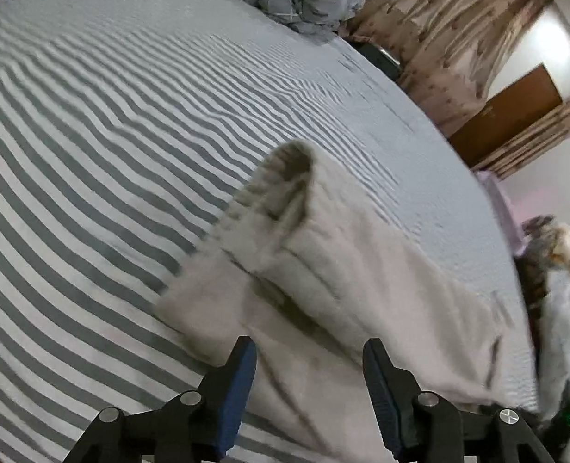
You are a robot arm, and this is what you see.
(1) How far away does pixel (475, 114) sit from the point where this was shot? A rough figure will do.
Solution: 2.88m.
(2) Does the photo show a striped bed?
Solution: Yep.
